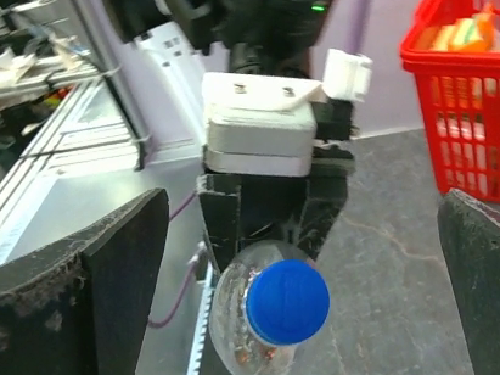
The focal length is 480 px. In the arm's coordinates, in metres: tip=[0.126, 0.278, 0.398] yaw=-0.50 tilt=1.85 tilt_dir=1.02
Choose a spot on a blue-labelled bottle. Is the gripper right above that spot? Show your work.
Blue-labelled bottle: pixel (271, 297)
Where the gripper would land: (324, 289)
Offset right in the picture: about -0.019 m
Offset up in the picture: about -0.003 m
Picture right, in the arm's axes = (cos(yaw), sin(yaw)) = (cos(-0.50), sin(-0.50)) = (0.878, -0.479)
Picture up, in the arm's axes = (-sin(yaw), cos(yaw)) = (0.479, 0.878)
Move = offset right * picture right + offset up * picture up = -0.019 * (0.878, -0.479) + (-0.003) * (0.479, 0.878) = (-0.018, 0.006) m
New position = tip + move = (0.126, 0.278) + (-0.018, 0.006) = (0.108, 0.284) m
Length of the move = sqrt((-0.018)^2 + 0.006^2) = 0.019 m
Lined up (within 0.02 m)? 0.019 < 0.02, so yes
